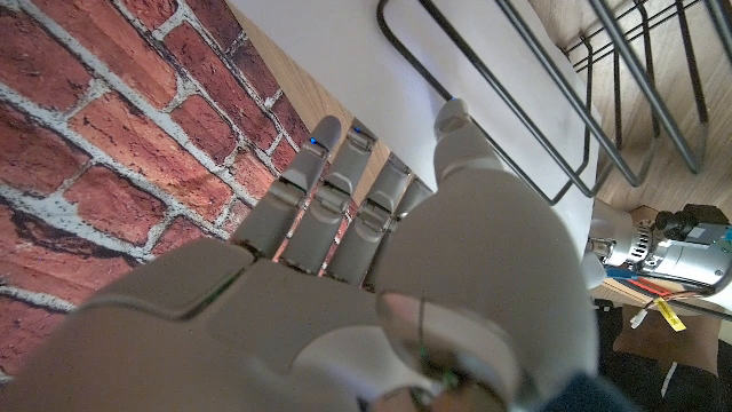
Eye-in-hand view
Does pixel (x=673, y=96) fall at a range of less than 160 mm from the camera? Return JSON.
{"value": false}
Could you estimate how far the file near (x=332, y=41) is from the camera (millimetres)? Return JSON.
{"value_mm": 115}
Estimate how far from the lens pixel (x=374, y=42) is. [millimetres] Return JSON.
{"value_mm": 124}
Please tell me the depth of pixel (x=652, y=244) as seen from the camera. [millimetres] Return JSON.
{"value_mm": 266}
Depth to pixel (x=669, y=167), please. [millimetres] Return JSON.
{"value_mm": 321}
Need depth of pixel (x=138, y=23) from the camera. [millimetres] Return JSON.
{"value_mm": 303}
